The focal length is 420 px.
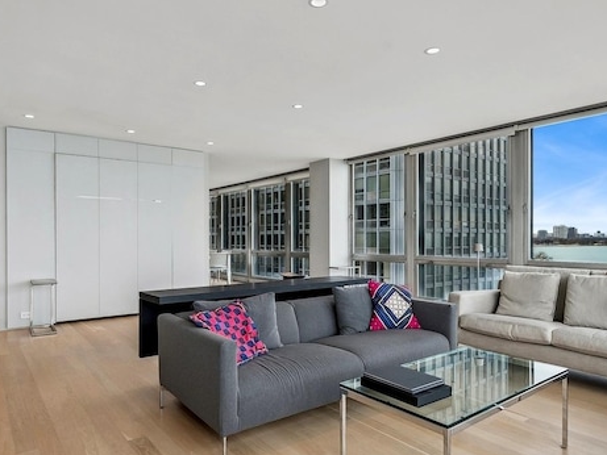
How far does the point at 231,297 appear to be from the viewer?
3.33m

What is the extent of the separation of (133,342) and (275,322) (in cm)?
243

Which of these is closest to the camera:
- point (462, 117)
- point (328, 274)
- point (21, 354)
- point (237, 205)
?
point (21, 354)

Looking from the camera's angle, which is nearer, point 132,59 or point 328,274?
point 132,59

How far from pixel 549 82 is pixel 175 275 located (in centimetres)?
532

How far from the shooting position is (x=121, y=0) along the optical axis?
2.48m

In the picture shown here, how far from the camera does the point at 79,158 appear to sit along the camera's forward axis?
18.4ft

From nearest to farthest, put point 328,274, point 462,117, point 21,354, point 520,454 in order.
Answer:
point 520,454, point 21,354, point 462,117, point 328,274

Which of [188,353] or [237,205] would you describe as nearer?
[188,353]

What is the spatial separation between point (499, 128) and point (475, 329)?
2675mm

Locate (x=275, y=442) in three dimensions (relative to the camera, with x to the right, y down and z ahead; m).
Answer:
(-0.17, 1.26, 2.41)

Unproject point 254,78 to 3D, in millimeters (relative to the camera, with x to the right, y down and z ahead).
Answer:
(-438, -1310, 3742)

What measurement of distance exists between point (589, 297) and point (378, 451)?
2.66 metres

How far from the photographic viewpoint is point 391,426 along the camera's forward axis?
2642mm

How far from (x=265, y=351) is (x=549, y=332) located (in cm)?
251

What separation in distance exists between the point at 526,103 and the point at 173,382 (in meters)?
4.30

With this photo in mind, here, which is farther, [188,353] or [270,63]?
[270,63]

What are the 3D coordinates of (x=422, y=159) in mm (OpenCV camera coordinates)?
(1775, -1016, 6561)

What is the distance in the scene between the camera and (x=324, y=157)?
7.41m

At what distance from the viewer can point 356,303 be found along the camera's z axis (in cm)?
347

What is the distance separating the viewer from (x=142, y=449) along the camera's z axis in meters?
2.28

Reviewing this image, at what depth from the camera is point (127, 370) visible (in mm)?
3641

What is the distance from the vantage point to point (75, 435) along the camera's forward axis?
2403 mm
